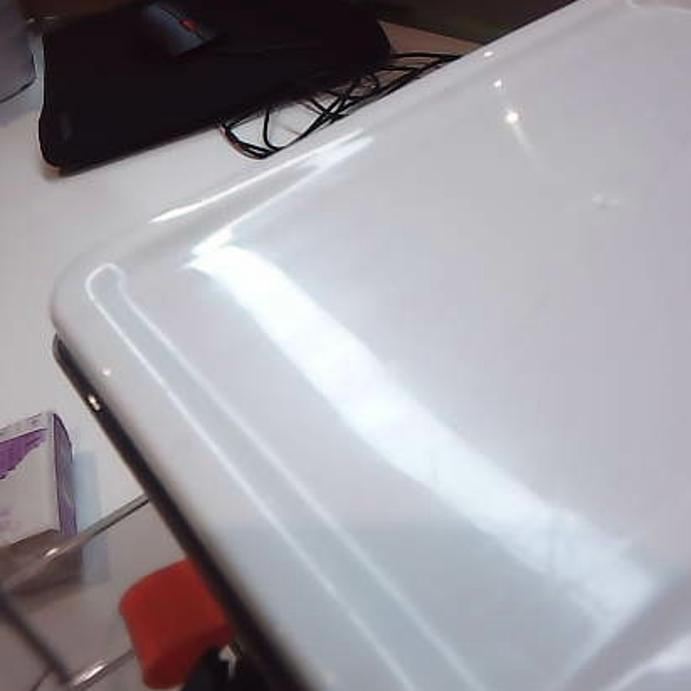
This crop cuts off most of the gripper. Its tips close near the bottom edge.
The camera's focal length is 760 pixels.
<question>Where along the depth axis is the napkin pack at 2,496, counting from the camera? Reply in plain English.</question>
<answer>The napkin pack at 2,496 appears at a camera distance of 293 millimeters.</answer>
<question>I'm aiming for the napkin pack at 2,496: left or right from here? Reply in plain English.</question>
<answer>To reach the napkin pack at 2,496, the hand has to go left.</answer>
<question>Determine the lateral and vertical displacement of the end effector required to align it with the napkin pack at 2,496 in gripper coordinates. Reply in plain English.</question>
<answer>Aligning the claw with the napkin pack at 2,496 in the gripper's frame takes 110 millimeters to the left and 108 millimeters down.</answer>
